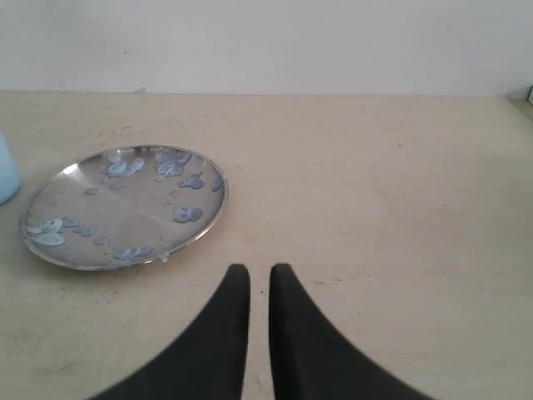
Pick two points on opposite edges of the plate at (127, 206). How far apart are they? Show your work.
Actual span ≈ 20.1 cm
Opposite edges: (20, 224), (228, 190)
Span in the image = √((228 - 20)² + (224 - 190)²) = 211 px
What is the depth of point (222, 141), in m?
0.552
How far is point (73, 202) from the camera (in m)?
0.440
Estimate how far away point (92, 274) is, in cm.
36.0
